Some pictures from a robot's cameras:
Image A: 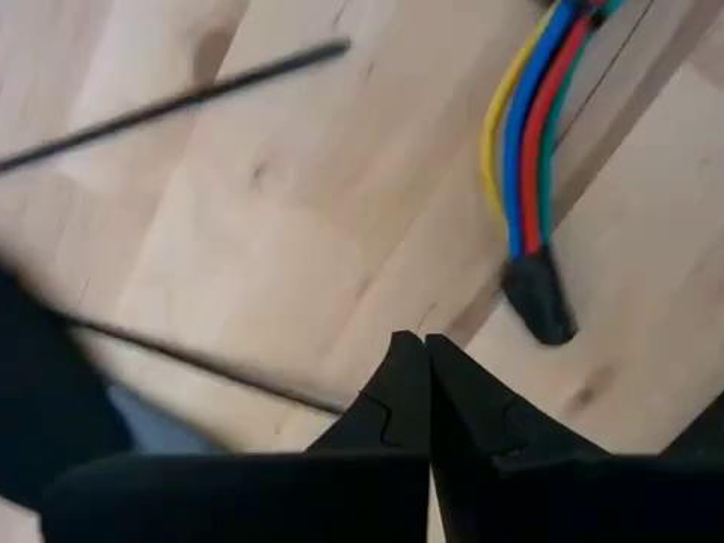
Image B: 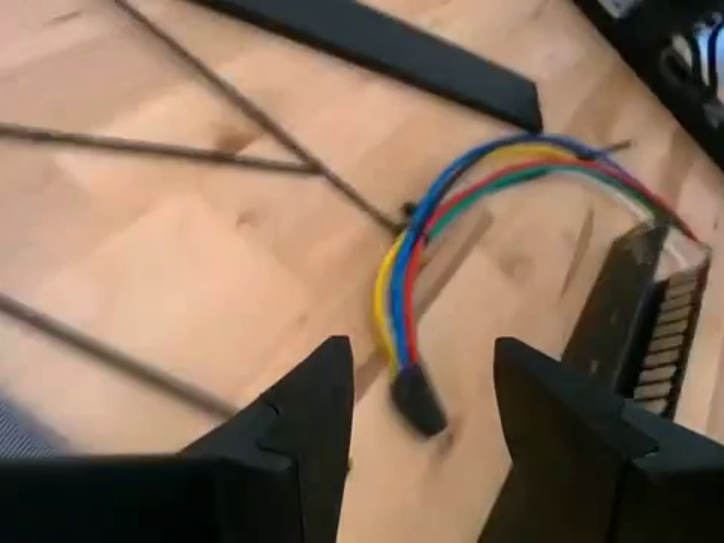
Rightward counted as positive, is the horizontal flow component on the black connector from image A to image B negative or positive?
negative
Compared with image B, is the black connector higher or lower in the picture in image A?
higher
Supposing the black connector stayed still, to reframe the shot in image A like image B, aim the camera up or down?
up
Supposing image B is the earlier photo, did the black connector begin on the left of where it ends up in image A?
yes
